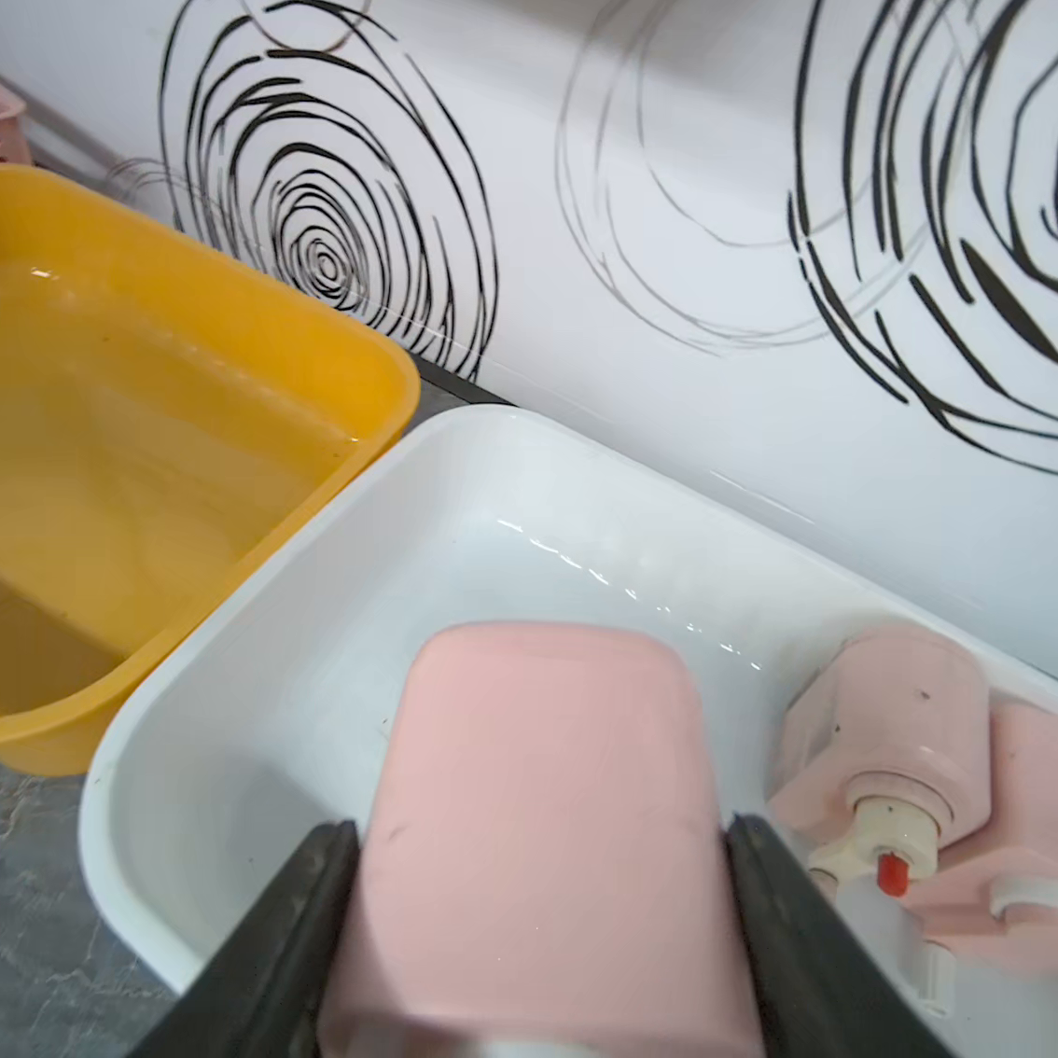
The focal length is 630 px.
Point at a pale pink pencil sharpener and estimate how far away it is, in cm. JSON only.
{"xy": [544, 920], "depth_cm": 7.7}
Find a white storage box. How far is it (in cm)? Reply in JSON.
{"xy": [500, 519], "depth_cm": 35.5}
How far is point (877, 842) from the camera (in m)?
0.219
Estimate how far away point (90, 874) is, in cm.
17.2
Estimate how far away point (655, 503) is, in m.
0.317
